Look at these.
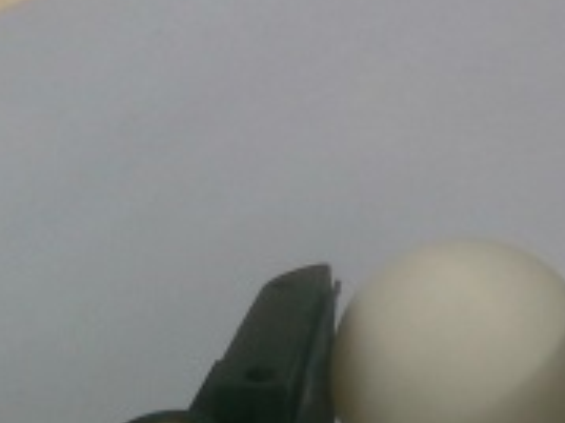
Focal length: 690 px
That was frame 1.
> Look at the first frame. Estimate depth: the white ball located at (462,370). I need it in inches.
Approximately 3.0 inches.
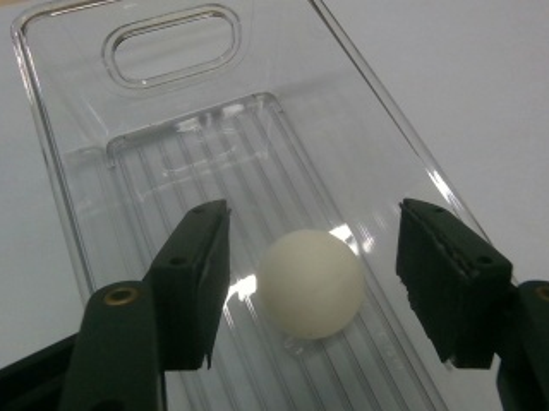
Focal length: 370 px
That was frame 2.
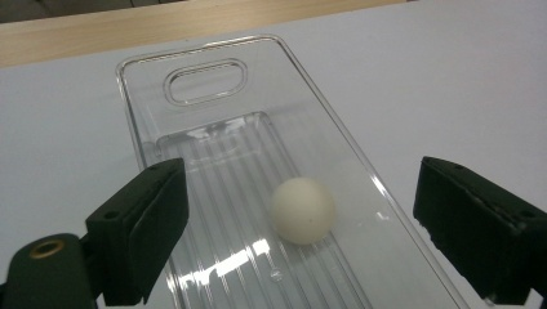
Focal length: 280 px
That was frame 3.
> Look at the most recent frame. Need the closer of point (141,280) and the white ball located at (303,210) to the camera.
Point (141,280).
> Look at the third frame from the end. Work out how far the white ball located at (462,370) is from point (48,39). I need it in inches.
Approximately 10.6 inches.
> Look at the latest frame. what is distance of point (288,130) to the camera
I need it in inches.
Approximately 9.2 inches.
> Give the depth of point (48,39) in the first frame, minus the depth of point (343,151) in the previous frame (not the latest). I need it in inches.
4.4 inches.
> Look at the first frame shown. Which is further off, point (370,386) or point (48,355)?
Point (48,355).
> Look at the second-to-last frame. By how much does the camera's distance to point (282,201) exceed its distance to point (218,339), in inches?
Approximately 1.0 inches.
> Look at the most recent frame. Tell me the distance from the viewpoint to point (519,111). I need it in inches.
Approximately 11.1 inches.
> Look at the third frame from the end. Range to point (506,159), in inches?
Approximately 10.7 inches.
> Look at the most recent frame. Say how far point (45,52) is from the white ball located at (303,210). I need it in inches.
Approximately 11.6 inches.
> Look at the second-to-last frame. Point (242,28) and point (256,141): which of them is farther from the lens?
Point (242,28).
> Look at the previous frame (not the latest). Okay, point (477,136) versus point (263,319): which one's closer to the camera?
Point (263,319).
